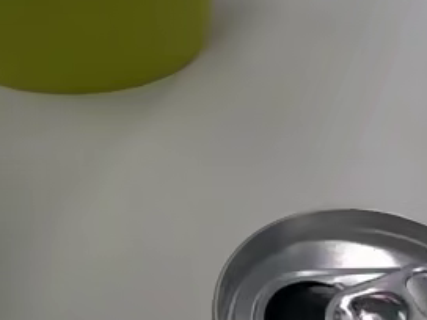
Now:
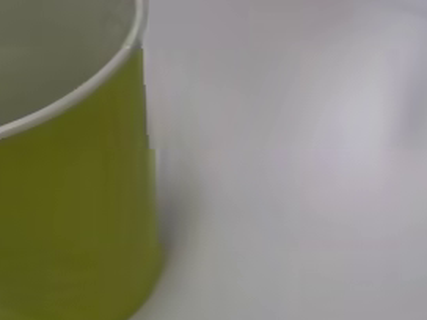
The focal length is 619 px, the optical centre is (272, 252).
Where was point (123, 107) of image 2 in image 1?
out of view
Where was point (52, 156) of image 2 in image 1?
out of view
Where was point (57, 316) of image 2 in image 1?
[57, 8]
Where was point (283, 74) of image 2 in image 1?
out of view
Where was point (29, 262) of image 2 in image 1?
out of view
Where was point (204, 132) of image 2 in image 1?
out of view
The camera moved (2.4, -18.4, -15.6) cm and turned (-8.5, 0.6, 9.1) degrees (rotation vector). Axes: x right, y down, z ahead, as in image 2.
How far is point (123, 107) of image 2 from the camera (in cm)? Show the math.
Same point in image 1: out of view, so can't triangulate
Estimated depth: about 33.7 cm
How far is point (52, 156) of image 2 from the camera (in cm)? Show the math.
Same point in image 1: out of view, so can't triangulate
Estimated depth: about 30.8 cm
